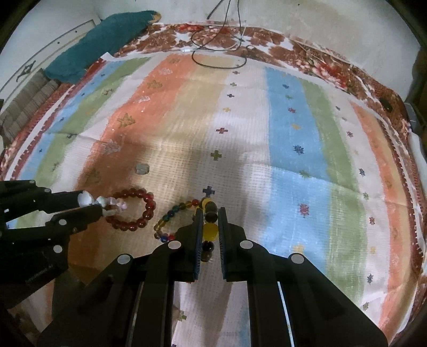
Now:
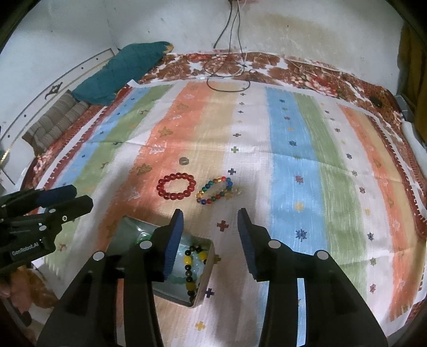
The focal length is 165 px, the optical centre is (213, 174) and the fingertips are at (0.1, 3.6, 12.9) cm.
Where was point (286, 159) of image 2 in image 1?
[290, 177]
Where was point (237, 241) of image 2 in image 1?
[206, 295]
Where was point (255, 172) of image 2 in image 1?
[243, 195]
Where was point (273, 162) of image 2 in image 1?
[272, 183]
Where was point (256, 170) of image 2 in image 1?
[245, 193]
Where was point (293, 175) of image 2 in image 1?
[297, 203]
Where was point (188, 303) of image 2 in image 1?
out of view
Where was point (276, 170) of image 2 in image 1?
[275, 196]
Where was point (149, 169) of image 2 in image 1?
[98, 178]
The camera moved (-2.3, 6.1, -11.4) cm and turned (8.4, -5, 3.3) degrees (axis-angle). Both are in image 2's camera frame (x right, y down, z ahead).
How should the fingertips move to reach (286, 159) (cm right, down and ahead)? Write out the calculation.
In image 1: (290, 177)
Lens distortion: small
Without the rotation = (290, 177) rotated by (-8.4, 5, -3.3) degrees = (310, 197)
Parallax in y = 197 - 159 = 38 px
Pixels from centre = 197 - 174 = 23 px
Depth = (focal length · move down - pixels from centre · move ahead) / parallax = (165 · 6.1 - 23 · (-11.4)) / 38 = (1006.5 - (-262.2)) / 38 = 1268.7 / 38 = 33.4 cm
Right of the camera ≈ 16.1 cm
Down from the camera ≈ -3.3 cm
Offset = (right, down, depth) - fingertips = (16.1, -3.3, 33.4) - (0.1, 3.6, 12.9) = (16.0, -6.9, 20.5) cm
If I closed now, would that point be between the fingertips? no
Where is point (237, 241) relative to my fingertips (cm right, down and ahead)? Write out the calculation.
In image 1: (206, 295)
Lens distortion: too large to triangulate
Depth by eye ≈ 24.4 cm
Right of the camera ≈ 3.9 cm
Down from the camera ≈ 10.5 cm
Offset = (right, down, depth) - fingertips = (3.9, 10.5, 24.4) - (0.1, 3.6, 12.9) = (3.8, 6.9, 11.5) cm
If I closed now, would that point be between the fingertips? no
